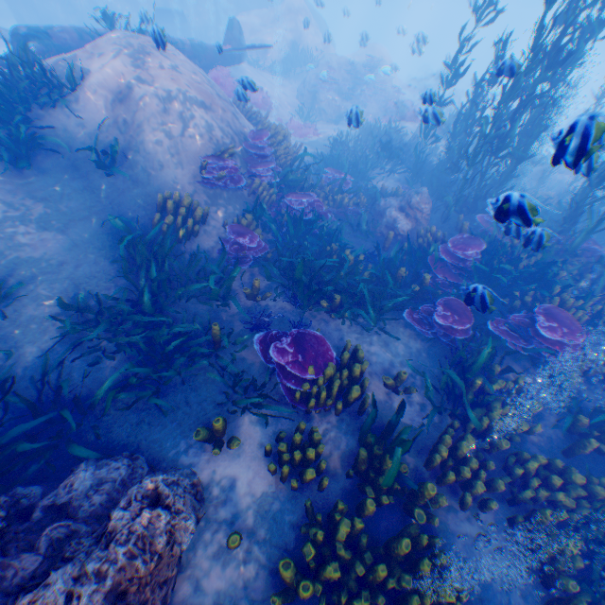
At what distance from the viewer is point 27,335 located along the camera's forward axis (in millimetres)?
5230

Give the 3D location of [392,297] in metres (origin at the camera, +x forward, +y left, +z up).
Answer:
(7.35, -2.19, 0.13)

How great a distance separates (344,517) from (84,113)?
32.6 ft

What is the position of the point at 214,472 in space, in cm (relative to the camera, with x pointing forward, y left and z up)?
(436, 127, -244)

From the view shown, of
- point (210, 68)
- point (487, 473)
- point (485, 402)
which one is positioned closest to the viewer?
point (487, 473)

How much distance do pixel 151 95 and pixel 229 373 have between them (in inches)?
289

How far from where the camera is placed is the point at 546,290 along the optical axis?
24.0 ft

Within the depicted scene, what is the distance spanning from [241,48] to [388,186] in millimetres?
9625

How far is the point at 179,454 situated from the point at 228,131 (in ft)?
28.0

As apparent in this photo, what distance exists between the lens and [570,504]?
14.5 ft

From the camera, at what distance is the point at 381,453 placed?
4.43 m

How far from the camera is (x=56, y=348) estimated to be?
5242 mm

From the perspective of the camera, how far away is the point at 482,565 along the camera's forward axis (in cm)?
403

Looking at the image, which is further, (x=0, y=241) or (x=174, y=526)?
(x=0, y=241)

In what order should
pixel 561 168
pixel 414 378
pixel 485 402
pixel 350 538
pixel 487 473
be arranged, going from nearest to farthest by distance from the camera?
1. pixel 350 538
2. pixel 487 473
3. pixel 485 402
4. pixel 414 378
5. pixel 561 168

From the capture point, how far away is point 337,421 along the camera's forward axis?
5.19 meters

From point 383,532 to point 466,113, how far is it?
12714 millimetres

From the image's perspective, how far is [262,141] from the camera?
29.6 ft

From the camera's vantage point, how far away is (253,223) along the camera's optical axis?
27.1 ft

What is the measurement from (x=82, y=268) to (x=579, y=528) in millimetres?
9560

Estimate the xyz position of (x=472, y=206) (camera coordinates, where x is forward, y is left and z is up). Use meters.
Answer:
(10.07, -5.65, 3.19)

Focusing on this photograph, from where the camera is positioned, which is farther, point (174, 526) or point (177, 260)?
point (177, 260)

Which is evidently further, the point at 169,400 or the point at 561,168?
the point at 561,168
